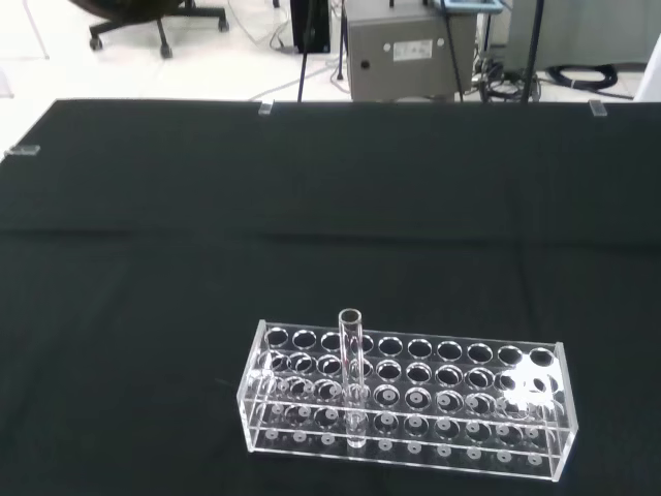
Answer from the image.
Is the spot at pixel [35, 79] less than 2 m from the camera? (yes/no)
No
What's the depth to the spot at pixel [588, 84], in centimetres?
About 242.3 cm
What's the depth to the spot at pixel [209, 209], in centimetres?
About 78.6 cm
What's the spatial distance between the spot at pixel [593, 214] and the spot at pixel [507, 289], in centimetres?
About 17.8 cm
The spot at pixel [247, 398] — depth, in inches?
About 19.0 in
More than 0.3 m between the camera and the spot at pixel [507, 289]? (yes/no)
Yes
